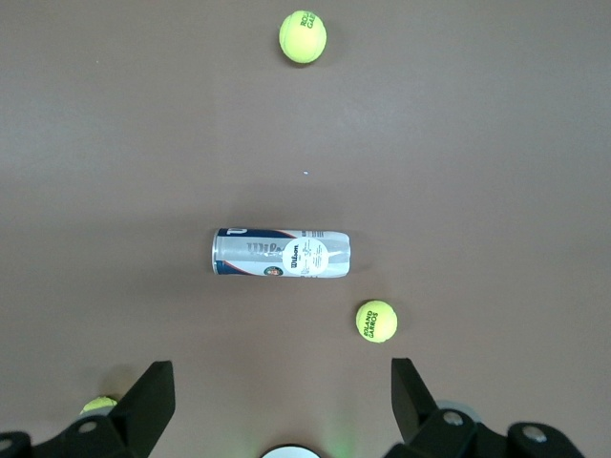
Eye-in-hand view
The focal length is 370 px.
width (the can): 7.0 cm
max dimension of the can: 20.9 cm
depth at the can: 56.2 cm
